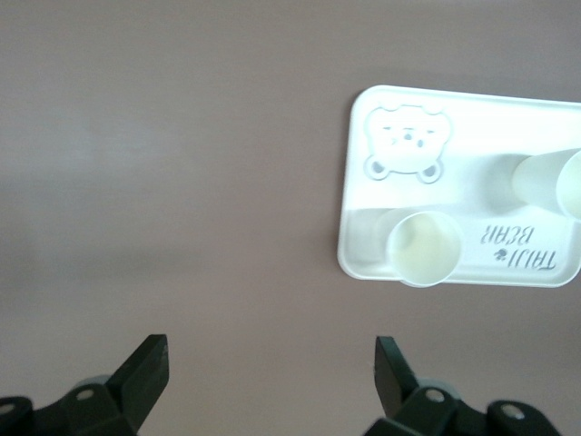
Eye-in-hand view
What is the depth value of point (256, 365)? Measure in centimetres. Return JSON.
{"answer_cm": 44.5}

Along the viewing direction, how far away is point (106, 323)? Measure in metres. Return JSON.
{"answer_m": 0.423}

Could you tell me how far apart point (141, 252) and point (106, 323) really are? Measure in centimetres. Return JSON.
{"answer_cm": 10.1}

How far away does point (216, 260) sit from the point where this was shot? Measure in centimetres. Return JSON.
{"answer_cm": 41.7}

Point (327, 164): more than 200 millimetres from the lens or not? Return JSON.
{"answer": true}

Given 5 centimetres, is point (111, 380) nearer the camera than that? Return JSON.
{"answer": false}

